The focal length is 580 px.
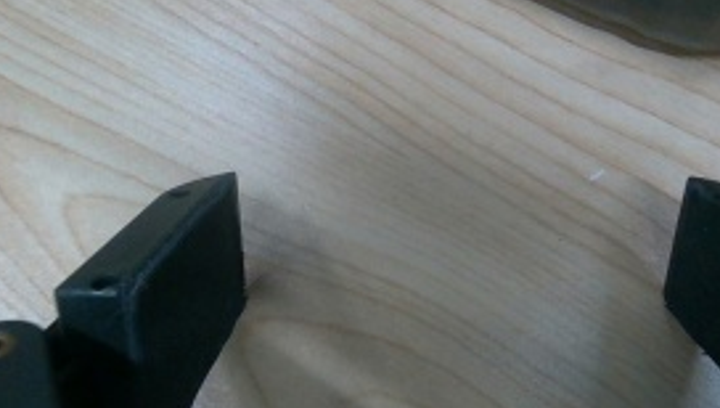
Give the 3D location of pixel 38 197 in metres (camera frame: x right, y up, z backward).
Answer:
(-0.063, 0.001, -0.117)

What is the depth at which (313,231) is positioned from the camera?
10.9 centimetres

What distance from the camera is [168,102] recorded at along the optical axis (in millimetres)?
125

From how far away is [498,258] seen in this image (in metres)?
0.10

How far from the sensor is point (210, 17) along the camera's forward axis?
136 mm

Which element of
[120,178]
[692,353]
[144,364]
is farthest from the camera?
[120,178]

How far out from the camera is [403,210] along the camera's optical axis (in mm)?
110

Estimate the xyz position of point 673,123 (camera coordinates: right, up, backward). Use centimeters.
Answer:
(6.5, 1.7, -11.4)

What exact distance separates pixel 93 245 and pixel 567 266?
0.09m

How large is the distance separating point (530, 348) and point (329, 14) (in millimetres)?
86

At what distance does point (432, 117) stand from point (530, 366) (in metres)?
0.05

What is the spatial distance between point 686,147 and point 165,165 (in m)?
0.10

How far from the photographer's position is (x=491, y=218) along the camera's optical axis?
10.8cm

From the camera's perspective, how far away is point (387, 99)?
12.2 centimetres

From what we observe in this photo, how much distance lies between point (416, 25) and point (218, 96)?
4.7 cm

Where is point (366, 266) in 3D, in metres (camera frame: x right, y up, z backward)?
(0.001, -0.011, -0.105)

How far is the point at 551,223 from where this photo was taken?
106 mm

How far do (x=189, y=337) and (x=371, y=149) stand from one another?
2.20 inches

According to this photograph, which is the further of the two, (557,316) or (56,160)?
(56,160)

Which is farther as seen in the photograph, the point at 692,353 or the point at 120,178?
the point at 120,178

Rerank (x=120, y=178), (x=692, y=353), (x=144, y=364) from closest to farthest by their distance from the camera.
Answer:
(x=144, y=364)
(x=692, y=353)
(x=120, y=178)

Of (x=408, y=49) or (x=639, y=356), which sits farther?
(x=408, y=49)

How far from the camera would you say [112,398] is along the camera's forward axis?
6.4cm
